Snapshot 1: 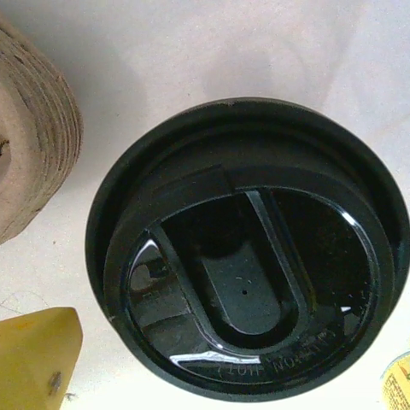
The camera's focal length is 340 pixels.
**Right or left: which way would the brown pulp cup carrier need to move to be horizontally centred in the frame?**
Right.

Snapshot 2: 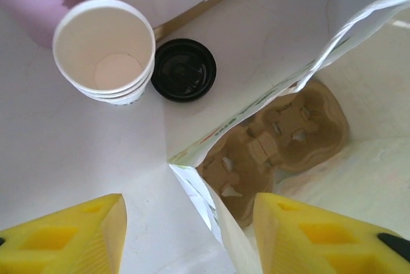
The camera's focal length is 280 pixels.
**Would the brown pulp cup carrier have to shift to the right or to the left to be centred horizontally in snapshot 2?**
Left.

